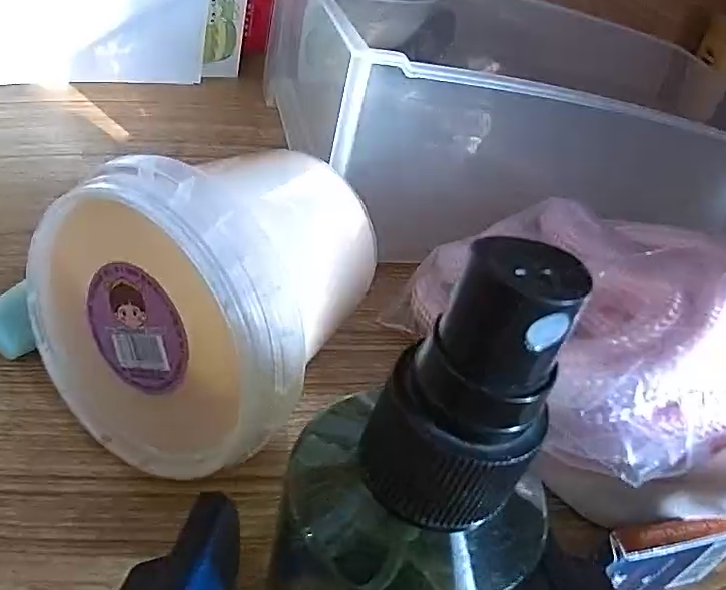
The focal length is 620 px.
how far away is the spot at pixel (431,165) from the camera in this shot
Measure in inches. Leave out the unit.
7.4
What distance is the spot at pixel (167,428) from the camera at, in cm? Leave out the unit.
12.6
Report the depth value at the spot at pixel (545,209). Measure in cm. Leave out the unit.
19.0
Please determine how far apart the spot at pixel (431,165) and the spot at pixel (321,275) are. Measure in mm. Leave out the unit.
70
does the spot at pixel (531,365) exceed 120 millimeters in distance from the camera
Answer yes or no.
No.
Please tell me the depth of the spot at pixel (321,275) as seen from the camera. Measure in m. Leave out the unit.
0.135
